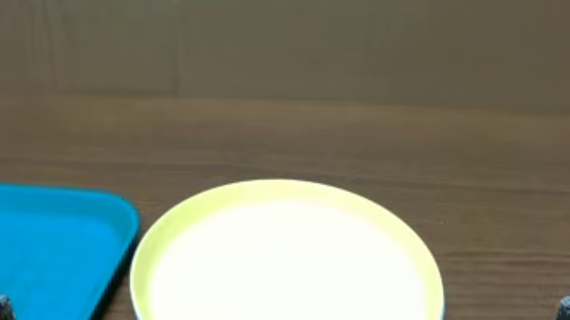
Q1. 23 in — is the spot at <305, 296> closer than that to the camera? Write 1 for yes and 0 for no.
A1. 1

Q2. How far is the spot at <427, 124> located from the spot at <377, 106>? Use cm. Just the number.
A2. 6.0

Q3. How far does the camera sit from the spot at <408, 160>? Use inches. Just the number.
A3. 20.0

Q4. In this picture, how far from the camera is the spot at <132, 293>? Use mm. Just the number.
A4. 311

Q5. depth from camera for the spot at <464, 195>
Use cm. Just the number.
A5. 45.8

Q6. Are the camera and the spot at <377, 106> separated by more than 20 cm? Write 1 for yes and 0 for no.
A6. 1

